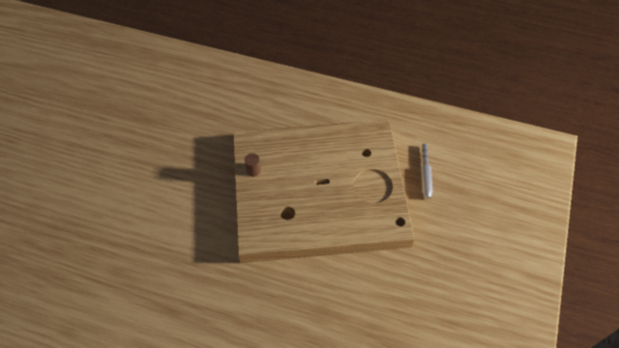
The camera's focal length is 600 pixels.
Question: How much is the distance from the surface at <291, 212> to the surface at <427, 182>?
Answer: about 14.6 cm

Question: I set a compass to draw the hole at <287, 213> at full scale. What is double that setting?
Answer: about 1.5 cm

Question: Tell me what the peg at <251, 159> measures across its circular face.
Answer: about 1.5 cm

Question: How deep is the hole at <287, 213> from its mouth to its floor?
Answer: about 1.7 cm

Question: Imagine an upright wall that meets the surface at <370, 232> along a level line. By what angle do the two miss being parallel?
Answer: about 90 deg

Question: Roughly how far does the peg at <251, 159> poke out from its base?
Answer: about 2.1 cm

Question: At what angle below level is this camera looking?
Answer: about 59 deg

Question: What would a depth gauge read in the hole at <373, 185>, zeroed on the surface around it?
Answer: about 0.3 cm

